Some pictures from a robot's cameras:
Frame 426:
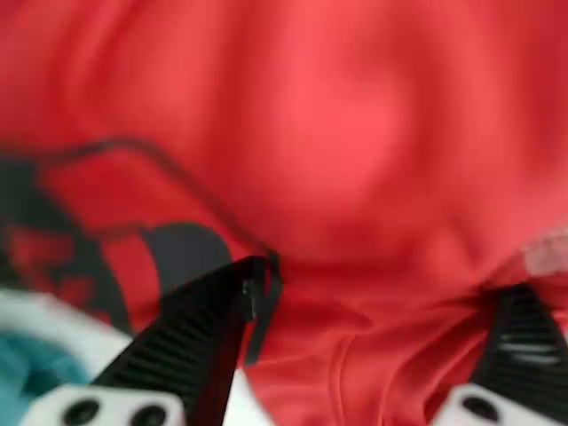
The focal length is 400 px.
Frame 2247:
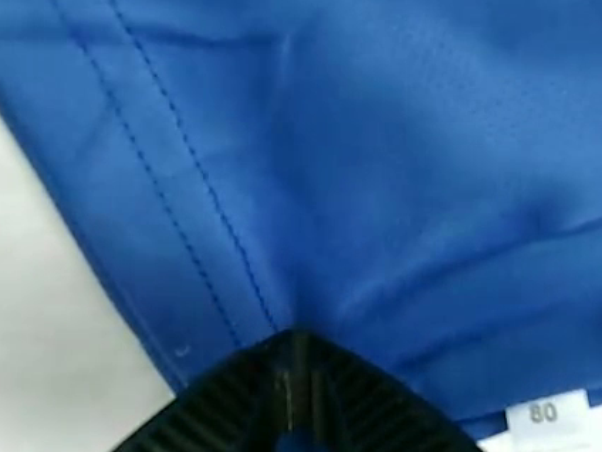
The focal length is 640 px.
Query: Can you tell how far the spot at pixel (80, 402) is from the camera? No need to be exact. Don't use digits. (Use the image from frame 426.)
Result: seven centimetres
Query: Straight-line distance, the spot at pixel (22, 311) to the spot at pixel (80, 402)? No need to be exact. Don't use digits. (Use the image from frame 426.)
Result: twelve centimetres
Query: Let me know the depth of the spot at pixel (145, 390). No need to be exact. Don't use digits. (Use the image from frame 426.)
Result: eight centimetres
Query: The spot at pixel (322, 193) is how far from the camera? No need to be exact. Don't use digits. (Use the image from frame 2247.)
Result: twelve centimetres
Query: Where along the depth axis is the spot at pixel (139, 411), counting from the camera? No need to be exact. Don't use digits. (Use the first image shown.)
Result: seven centimetres
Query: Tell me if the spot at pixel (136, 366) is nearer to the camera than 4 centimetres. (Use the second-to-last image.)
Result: no
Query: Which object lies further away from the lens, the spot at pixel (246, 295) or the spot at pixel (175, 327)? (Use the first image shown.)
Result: the spot at pixel (246, 295)
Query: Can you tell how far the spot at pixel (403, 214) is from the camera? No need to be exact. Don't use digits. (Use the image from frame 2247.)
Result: twelve centimetres
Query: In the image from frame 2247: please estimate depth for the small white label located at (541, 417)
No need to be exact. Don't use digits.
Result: thirteen centimetres
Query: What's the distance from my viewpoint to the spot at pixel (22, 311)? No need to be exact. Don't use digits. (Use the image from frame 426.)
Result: seventeen centimetres
